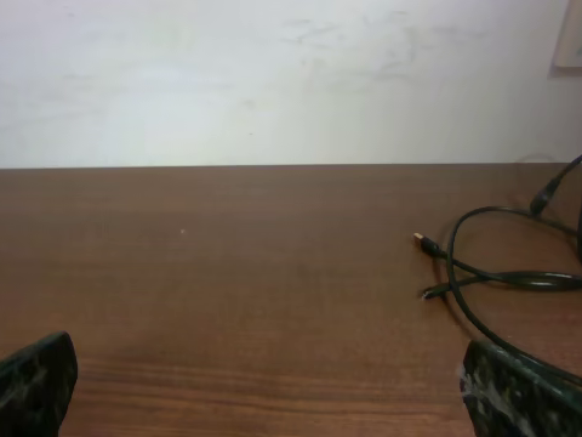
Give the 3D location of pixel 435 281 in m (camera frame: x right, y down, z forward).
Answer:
(0.138, 0.059, 0.382)

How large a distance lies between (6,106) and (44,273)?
35.6 cm

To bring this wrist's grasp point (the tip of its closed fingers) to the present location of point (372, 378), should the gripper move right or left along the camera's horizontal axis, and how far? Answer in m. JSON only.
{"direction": "right", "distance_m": 0.064}

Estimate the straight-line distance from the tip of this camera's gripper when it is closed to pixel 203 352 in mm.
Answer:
235

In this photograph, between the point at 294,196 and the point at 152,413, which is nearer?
the point at 152,413

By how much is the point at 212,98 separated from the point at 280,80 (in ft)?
0.342

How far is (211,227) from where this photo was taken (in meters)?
0.471

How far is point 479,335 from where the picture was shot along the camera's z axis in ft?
1.059

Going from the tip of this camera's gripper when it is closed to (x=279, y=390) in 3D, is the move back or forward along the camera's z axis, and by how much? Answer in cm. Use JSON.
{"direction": "forward", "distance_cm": 18.5}

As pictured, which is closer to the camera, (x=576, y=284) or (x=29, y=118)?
(x=576, y=284)

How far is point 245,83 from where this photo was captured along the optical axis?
566 mm

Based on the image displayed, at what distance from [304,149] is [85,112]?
0.346 meters

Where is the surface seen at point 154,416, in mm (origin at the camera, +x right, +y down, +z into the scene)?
(-93, 134, 262)

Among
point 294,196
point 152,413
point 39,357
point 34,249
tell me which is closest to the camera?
point 39,357

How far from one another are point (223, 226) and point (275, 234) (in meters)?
0.067

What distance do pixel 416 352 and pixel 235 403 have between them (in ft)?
0.467

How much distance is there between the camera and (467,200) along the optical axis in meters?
0.518

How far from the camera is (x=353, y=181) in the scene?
571 millimetres

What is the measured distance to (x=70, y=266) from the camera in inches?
16.03

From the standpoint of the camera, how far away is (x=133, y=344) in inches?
12.45

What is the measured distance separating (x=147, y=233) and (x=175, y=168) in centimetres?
19.7

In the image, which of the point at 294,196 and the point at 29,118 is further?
the point at 29,118

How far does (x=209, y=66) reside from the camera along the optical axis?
0.554 metres

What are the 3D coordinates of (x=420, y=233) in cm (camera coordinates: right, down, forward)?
(14.5, 1.7, 45.1)

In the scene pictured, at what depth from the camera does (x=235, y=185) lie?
57.1 centimetres

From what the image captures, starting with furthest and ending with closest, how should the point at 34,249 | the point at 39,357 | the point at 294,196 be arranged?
1. the point at 294,196
2. the point at 34,249
3. the point at 39,357

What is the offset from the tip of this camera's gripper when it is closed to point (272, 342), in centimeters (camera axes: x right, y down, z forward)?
(-1.1, 6.6, 22.2)
